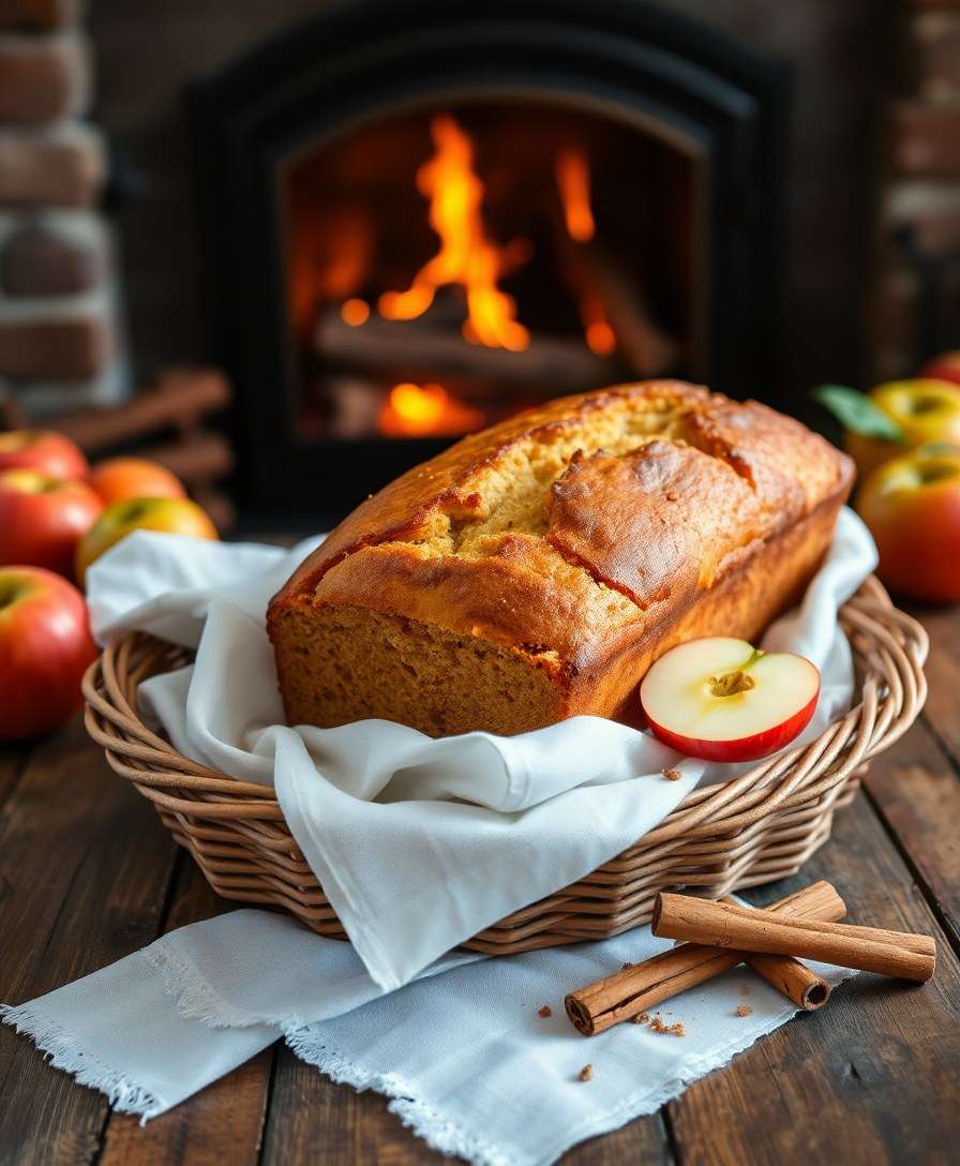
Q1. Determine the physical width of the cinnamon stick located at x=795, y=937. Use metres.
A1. 0.014 m

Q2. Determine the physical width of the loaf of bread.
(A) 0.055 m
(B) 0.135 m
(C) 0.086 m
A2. B

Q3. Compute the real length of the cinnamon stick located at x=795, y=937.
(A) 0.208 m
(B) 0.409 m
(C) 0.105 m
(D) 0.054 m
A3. C

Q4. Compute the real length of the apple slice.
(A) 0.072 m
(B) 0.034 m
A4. A

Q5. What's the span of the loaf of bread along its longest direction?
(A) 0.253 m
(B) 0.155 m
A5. A

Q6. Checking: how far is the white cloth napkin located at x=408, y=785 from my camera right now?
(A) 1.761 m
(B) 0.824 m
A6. B

